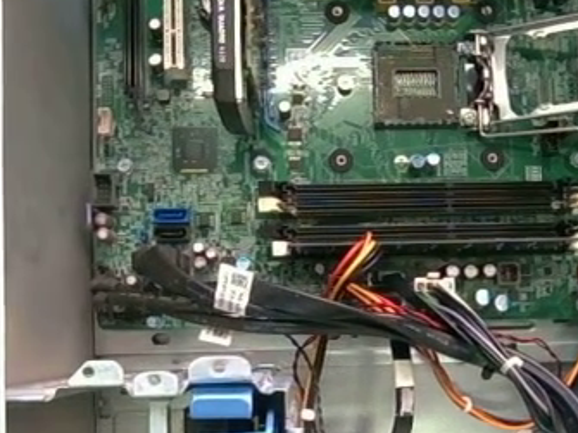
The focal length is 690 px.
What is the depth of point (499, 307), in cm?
32.8
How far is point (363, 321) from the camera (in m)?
0.266
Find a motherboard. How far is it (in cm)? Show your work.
Position in the image: (290, 80)
Opposite edges: (95, 107), (556, 107)
Apparent size = 556 - 95 = 461 px
True size ≈ 22.2 cm
Distance = focal length × true size / apparent size = 690 × 22.2 / 461 = 33.2 cm
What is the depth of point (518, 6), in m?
0.340
